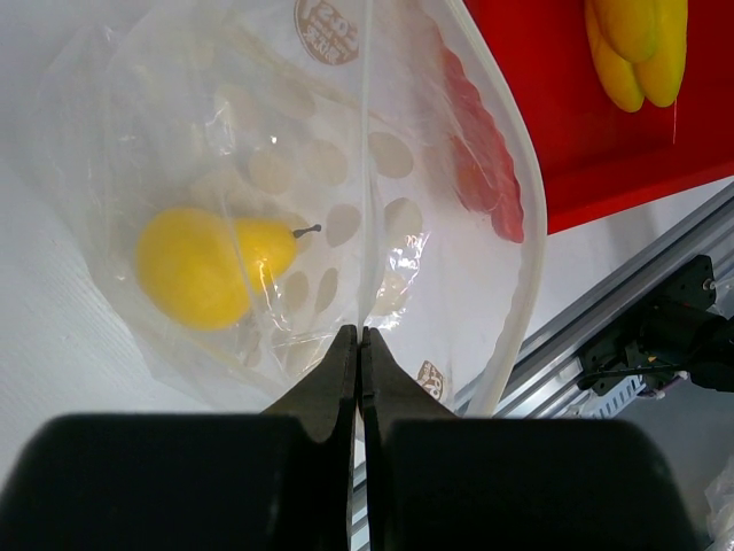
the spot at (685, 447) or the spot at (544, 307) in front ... the spot at (544, 307)
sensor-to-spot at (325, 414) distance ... 7.6cm
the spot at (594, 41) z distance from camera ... 37.2cm
